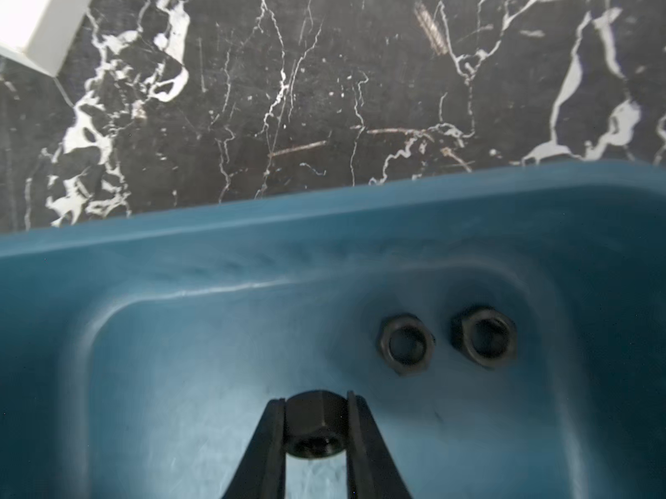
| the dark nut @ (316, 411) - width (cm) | 1.8 |
